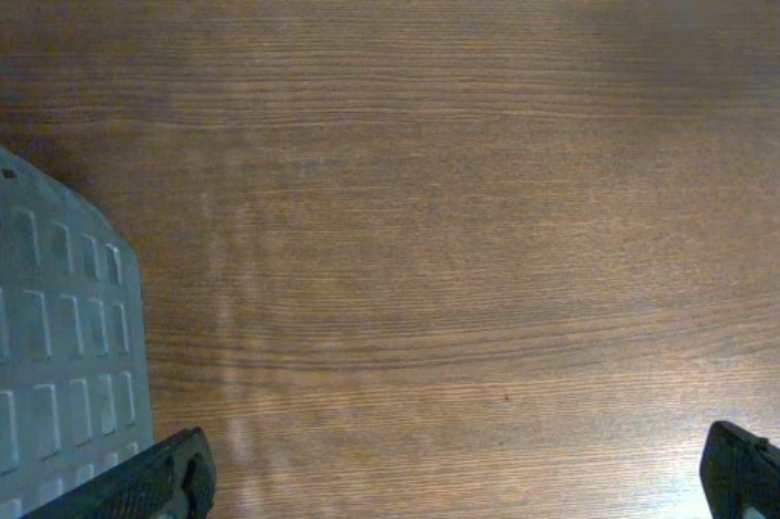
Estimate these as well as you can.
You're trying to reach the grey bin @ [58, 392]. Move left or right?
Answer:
Left
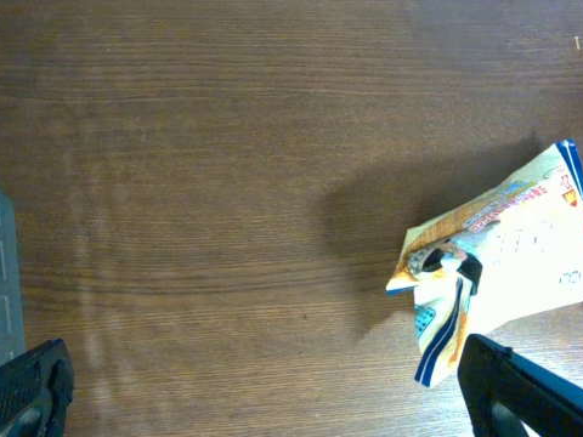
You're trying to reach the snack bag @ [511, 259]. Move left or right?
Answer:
Right
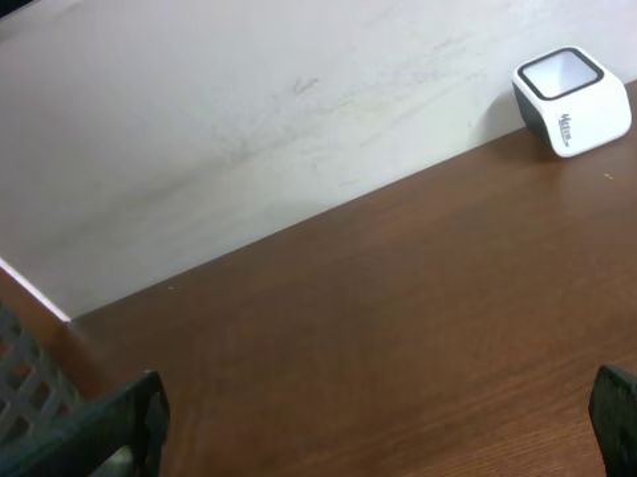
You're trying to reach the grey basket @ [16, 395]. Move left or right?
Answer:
Left
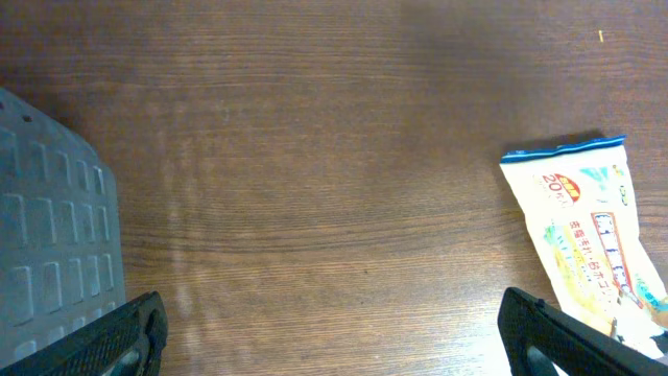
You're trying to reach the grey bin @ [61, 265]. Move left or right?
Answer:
Left
